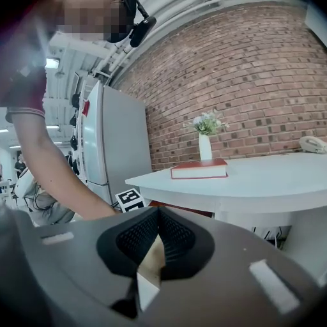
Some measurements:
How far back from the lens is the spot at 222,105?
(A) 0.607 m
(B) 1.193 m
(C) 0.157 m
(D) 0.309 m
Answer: A
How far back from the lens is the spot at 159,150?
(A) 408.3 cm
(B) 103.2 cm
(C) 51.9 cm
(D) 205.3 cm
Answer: B
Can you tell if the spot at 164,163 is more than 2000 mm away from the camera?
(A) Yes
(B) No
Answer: B
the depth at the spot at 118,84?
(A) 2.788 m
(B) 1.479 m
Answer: B
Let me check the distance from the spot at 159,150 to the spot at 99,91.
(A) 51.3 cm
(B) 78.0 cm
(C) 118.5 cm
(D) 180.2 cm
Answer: B
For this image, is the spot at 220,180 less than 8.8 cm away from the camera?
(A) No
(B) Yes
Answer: A
